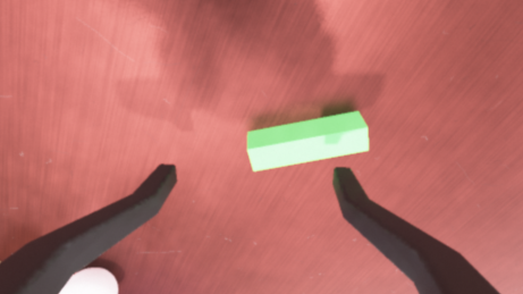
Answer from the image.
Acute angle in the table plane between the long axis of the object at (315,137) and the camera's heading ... 81°
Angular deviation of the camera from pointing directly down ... 38°
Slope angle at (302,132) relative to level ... 90°
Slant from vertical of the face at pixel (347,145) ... 90°
